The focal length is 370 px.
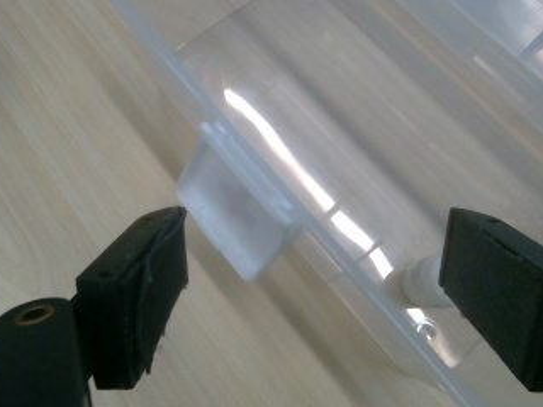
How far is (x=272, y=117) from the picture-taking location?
279mm

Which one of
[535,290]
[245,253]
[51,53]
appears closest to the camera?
[535,290]

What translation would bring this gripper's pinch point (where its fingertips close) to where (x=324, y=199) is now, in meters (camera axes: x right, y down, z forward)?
(0.027, -0.009, 0.149)

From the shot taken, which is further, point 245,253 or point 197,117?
point 197,117

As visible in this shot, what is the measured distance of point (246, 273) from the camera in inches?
7.57

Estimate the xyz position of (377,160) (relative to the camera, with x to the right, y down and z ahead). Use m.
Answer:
(0.078, -0.032, 0.270)

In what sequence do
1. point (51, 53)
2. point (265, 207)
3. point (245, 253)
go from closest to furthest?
point (265, 207) → point (245, 253) → point (51, 53)

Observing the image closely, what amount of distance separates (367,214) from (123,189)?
17.4 cm

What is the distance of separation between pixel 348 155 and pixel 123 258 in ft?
0.726

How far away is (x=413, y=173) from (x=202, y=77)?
17.6cm

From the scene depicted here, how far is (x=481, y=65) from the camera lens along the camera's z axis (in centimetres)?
29.3

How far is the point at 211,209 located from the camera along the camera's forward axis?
20.2cm

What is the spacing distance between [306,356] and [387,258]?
0.084 m

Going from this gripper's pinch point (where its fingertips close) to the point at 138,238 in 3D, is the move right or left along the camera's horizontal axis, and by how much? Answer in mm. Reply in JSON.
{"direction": "left", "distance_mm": 40}

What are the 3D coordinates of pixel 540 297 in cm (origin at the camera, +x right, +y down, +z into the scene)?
(5.0, 1.8, 6.7)

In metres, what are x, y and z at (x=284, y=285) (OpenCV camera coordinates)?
(0.009, 0.055, 0.245)

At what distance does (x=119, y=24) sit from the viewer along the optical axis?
11.96 inches

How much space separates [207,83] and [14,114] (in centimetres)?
14.7

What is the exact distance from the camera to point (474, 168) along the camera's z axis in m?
0.268

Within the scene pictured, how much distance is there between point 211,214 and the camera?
20.2 centimetres

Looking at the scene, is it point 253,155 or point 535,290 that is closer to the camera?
point 535,290

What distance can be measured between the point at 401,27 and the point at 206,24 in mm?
162

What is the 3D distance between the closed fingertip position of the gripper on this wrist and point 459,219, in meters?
0.041

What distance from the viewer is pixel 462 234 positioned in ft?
0.296

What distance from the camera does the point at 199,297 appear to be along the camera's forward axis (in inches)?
9.55

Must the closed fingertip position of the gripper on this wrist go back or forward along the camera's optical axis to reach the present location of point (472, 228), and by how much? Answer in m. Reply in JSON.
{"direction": "back", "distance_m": 0.026}

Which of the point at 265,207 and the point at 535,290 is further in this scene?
the point at 265,207
